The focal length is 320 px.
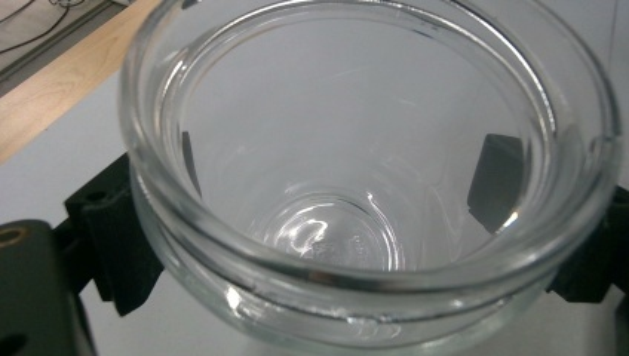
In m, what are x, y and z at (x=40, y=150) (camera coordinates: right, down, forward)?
(-0.209, -0.021, 0.243)

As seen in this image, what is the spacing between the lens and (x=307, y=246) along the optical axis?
170 mm

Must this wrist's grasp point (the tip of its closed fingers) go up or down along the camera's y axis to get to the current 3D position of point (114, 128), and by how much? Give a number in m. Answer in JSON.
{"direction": "up", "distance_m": 0.035}

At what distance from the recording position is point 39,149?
0.244m

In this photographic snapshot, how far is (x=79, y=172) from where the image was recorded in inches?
9.20

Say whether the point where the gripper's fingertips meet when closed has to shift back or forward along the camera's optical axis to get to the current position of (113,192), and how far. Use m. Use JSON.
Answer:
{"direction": "back", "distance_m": 0.036}

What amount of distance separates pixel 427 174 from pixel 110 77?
279 mm

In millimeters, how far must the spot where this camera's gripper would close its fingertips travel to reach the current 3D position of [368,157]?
78

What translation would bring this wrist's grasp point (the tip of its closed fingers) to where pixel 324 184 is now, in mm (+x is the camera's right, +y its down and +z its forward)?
(1, 8, 74)

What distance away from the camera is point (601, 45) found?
0.988 feet

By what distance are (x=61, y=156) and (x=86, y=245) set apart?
0.732ft

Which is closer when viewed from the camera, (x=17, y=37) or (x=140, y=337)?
(x=140, y=337)

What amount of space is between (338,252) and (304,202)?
3.3 centimetres

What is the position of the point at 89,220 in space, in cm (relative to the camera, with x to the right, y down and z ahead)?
(-4.7, 0.9, 6.6)

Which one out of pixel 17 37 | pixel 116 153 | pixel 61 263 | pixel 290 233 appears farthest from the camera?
pixel 17 37

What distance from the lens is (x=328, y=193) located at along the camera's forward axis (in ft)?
0.597

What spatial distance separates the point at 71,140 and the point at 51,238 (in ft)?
0.760

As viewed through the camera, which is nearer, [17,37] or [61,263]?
[61,263]

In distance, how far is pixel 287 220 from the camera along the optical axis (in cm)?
17.6

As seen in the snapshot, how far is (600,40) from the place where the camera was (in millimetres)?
305

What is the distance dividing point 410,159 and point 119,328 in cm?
19.0

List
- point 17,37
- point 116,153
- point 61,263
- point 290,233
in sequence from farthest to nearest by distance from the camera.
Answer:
point 17,37 → point 116,153 → point 290,233 → point 61,263

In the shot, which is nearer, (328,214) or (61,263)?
(61,263)

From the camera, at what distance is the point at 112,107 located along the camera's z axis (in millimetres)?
266

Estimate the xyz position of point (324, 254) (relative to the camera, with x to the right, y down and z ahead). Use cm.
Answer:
(0.5, 4.0, 16.7)

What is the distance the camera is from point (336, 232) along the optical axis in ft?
0.574
